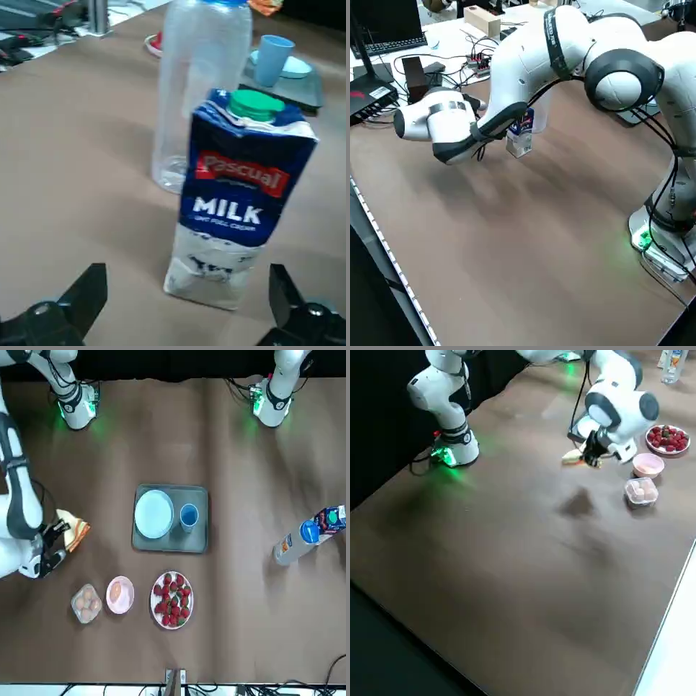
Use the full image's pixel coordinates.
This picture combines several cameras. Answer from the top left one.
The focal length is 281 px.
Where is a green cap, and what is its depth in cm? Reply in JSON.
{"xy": [251, 104], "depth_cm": 17.9}
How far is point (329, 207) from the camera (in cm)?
41.9
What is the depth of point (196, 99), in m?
0.295
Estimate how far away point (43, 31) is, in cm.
69.2
